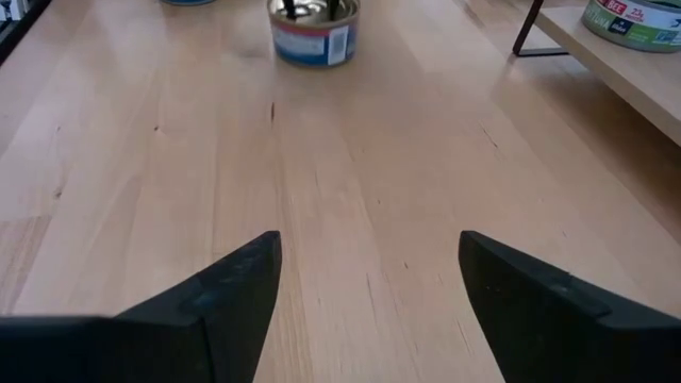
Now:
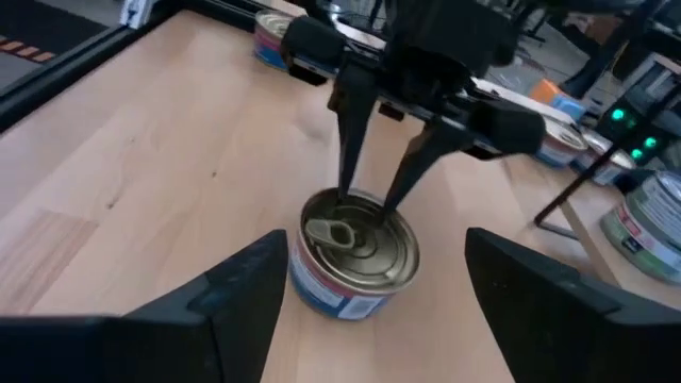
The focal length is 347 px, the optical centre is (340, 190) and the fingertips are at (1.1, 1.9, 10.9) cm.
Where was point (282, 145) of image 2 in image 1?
[219, 76]
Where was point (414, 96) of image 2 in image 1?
out of view
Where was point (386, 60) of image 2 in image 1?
out of view
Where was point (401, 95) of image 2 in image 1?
out of view
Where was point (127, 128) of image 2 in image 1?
[48, 119]
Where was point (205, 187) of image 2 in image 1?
[152, 145]
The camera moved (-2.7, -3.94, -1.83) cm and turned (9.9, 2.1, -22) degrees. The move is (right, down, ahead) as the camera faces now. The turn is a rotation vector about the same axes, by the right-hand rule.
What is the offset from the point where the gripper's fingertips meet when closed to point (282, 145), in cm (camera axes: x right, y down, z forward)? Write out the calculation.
Same point in image 1: (219, 76)
Lens distortion: small
Corrected for the turn = (219, 76) rotated by (-9.9, -2.1, 22) degrees = (250, 100)
Parallax in y = 100 − 145 = -45 px
Pixels from centre = 100 − 190 = -90 px
Depth = (focal length × move down − pixels from centre × move ahead) ÷ parallax = (347 × (-3.94) − (-90) × (-1.83)) ÷ (-45) = (-1367.18 − 164.7) ÷ (-45) = -1531.88 ÷ (-45) = 34.0 cm
Right of the camera = (x − centre x) × depth ÷ focal length = (282 − 340) × 34.0 ÷ 347 = -5.7 cm
Down from the camera = (y − centre y) × depth ÷ focal length = (145 − 190) × 34.0 ÷ 347 = -4.4 cm
From the fingertips = (right, down, depth) − fingertips = (-5.7, -4.4, 34.0) − (1.1, 1.9, 10.9) = (-6.8, -6.3, 23.1) cm
If I closed now, would that point be between the fingertips? no
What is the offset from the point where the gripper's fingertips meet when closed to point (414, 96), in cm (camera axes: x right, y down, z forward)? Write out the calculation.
Same point in image 1: out of view, so can't triangulate
Estimated depth ≈ 24.4 cm
Right of the camera = (x − centre x) × depth ÷ focal length = (414 − 340) × 24.4 ÷ 347 = 5.2 cm
Down from the camera = (y − centre y) × depth ÷ focal length = (96 − 190) × 24.4 ÷ 347 = -6.6 cm
From the fingertips = (right, down, depth) − fingertips = (5.2, -6.6, 24.4) − (1.1, 1.9, 10.9) = (4.1, -8.5, 13.5) cm
If I closed now, would that point be between the fingertips? no
